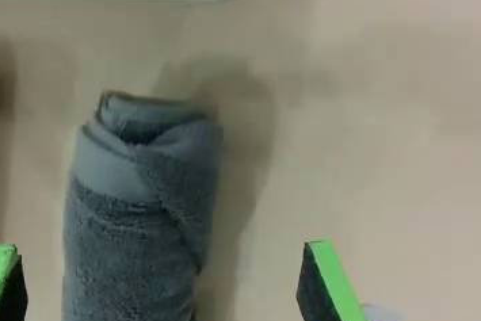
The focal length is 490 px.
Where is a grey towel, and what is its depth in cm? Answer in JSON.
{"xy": [137, 253], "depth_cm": 21.9}
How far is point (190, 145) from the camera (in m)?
0.218
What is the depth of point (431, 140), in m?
0.218
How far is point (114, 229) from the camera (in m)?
0.217
